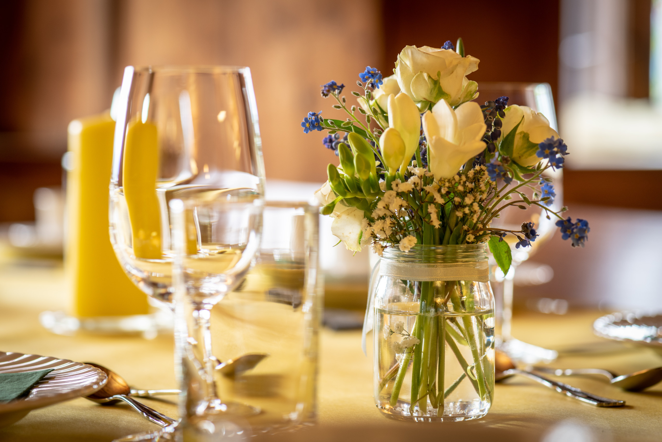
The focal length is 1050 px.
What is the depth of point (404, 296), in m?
0.639
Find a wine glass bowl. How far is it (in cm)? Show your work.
Pixel: (177, 157)
Opposite edges: (130, 277), (215, 66)
Size in pixels = √((215 - 130)² + (277 - 66)²) = 227 px
Actual size ≈ 14.2 cm
Distance = focal length · actual size / size in pixels = 1050 · 14.2 / 227 = 65.7 cm
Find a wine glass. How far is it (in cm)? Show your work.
Pixel: (520, 216)
Opposite edges: (522, 359), (528, 83)
Size in pixels = √((528 - 522)² + (359 - 83)²) = 276 px
Actual size ≈ 22.4 cm
Distance = focal length · actual size / size in pixels = 1050 · 22.4 / 276 = 85.2 cm
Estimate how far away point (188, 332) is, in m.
0.580
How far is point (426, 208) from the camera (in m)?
0.631
